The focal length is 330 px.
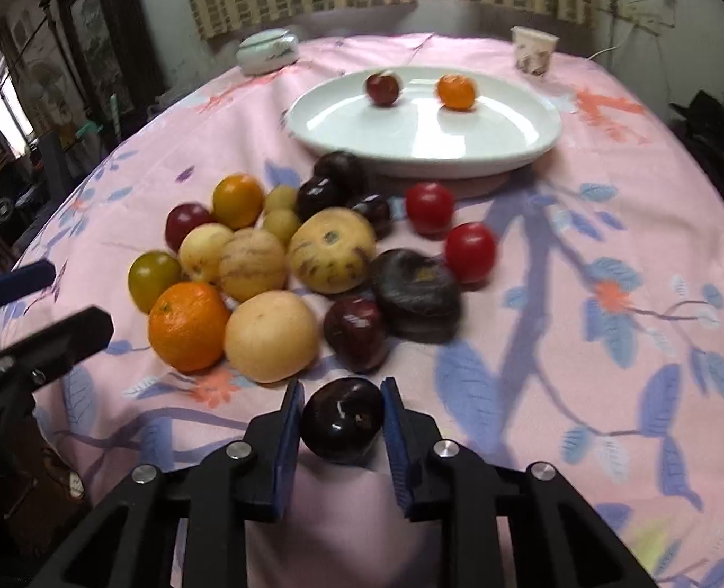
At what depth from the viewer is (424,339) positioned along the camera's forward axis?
0.507ft

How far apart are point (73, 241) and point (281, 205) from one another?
289mm

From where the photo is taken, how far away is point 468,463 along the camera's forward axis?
69 mm

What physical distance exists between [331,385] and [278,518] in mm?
58

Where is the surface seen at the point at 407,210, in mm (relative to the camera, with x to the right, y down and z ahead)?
(27, -50, 190)

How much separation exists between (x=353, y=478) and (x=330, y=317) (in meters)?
0.069

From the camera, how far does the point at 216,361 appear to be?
6.12 inches

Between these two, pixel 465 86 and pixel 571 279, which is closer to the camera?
pixel 571 279

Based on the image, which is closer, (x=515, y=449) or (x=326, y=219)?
(x=515, y=449)

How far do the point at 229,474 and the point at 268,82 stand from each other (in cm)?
60.7

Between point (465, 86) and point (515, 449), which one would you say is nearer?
point (515, 449)

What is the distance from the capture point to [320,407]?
0.106m

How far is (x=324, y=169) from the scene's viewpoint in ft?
0.643

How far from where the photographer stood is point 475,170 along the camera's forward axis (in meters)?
0.197

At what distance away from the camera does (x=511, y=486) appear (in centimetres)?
6.6

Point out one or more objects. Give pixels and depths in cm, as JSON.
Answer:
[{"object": "white oval plate", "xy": [507, 135], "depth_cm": 25.4}, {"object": "dark plum", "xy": [343, 418], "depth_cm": 10.2}]

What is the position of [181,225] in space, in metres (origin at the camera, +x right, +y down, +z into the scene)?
(-0.118, -0.047, 0.189)

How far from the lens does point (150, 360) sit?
0.159 m
